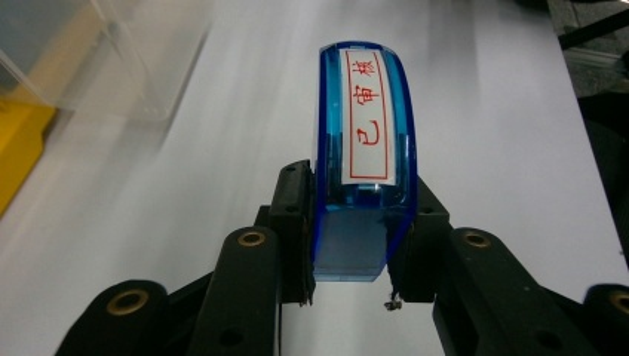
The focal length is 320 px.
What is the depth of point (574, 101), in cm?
24.4
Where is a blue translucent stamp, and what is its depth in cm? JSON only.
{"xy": [365, 166], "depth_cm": 6.8}
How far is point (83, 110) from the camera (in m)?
0.18
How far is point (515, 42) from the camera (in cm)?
27.1
